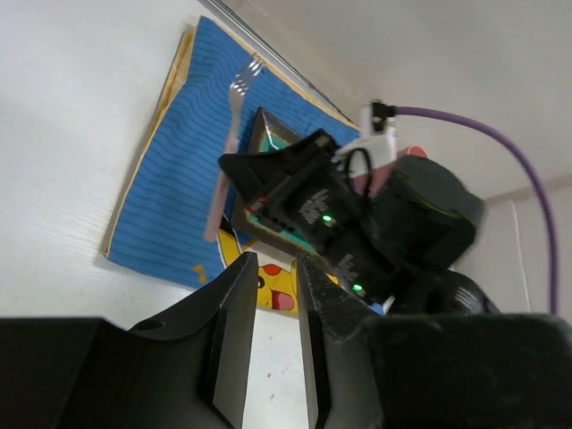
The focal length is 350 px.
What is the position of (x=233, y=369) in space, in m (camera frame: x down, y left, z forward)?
(0.040, 0.015, 0.093)

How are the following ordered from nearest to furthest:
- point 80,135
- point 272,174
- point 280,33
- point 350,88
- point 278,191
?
point 278,191 < point 272,174 < point 80,135 < point 280,33 < point 350,88

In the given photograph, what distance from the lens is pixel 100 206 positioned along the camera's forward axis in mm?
362

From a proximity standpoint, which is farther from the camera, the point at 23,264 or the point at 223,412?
the point at 23,264

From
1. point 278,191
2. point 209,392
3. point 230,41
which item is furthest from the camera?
point 230,41

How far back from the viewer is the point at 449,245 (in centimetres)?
22.9

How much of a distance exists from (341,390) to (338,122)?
0.64 m

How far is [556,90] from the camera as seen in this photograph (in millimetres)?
629

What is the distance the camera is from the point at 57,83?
0.36m

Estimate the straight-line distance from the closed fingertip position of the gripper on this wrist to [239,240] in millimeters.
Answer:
322

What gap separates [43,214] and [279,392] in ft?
1.14

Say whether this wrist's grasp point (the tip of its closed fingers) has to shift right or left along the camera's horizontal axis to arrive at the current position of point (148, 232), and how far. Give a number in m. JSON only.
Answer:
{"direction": "left", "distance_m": 0.147}

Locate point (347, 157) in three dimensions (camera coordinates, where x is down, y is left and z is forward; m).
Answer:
(-0.053, -0.050, 0.300)

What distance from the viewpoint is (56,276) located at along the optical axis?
0.32 meters

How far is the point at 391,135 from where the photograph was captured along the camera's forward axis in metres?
0.31

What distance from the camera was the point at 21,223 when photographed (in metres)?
0.31

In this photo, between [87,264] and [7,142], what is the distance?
5.20 inches

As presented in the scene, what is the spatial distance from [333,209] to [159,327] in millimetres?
229

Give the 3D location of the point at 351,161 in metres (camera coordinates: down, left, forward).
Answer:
(-0.051, -0.055, 0.307)

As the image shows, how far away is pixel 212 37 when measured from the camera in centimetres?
48.4

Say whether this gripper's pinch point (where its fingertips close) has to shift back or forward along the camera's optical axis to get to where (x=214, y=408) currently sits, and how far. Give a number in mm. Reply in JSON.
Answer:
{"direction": "back", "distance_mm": 78}

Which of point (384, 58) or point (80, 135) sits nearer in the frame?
point (80, 135)

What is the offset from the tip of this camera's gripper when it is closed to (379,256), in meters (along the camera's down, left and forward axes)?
(0.013, -0.076, 0.119)

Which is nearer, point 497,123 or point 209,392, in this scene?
point 209,392

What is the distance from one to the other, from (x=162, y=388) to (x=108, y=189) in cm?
36.9

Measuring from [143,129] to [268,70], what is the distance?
248 millimetres

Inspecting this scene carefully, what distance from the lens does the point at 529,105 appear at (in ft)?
2.19
